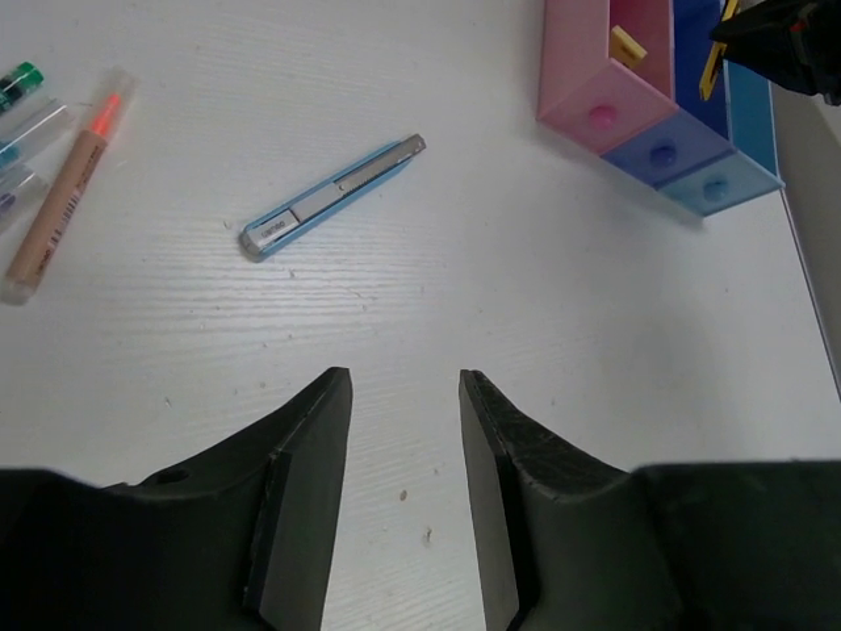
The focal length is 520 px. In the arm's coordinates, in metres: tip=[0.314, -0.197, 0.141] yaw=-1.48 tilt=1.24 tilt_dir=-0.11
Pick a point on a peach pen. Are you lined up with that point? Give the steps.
Peach pen: pixel (24, 275)
Spot straight below the gripper: (283, 421)
Error right in the picture ≈ -0.115 m
Error up in the picture ≈ 0.054 m
Picture right, in the arm's axes = (cos(yaw), sin(yaw)) = (cos(-1.48), sin(-1.48)) = (0.091, -0.996)
Picture up, in the arm's axes = (-sin(yaw), cos(yaw)) = (0.996, 0.091)
Move = error right * picture right + error up * picture up = -0.115 * (0.091, -0.996) + 0.054 * (0.996, 0.091) = (0.043, 0.119) m
Goal = tip + move = (0.314, -0.197) + (0.043, 0.119) = (0.357, -0.078) m
Length of the move = sqrt(0.043^2 + 0.119^2) = 0.127 m
Lined up (within 0.02 m)? 0.127 >= 0.02, so no
